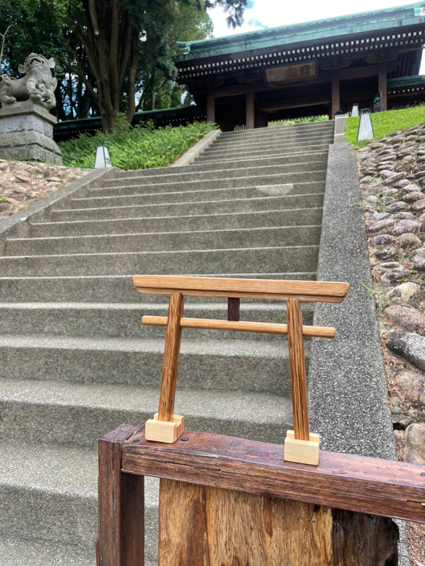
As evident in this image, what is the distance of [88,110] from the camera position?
16.9 metres

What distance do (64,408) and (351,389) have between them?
4.28 ft

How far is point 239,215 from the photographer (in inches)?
131

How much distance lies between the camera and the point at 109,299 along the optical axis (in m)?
2.66

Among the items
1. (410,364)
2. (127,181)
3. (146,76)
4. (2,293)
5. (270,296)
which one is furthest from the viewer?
(146,76)

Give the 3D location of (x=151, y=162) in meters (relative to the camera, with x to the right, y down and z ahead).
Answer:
(-0.98, -1.92, 5.91)

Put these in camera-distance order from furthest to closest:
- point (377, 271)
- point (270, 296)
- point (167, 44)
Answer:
point (167, 44) > point (377, 271) > point (270, 296)

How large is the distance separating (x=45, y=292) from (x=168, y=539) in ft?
7.73

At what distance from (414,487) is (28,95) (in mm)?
6684

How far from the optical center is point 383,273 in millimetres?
2162

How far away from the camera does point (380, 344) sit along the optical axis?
164 centimetres

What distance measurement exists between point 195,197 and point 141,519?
344 centimetres

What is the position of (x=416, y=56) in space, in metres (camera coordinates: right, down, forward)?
(6.10, -6.78, 11.08)

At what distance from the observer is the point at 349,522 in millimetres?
720

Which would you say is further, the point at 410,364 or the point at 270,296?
the point at 410,364

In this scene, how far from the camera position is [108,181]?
4.85 m

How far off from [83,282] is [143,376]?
1.08m

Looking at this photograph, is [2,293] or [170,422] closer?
[170,422]

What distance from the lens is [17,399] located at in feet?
6.10

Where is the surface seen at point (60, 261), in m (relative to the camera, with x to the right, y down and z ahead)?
(-1.27, -0.18, 3.10)

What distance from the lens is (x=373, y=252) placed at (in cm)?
239

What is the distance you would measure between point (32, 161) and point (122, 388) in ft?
15.4
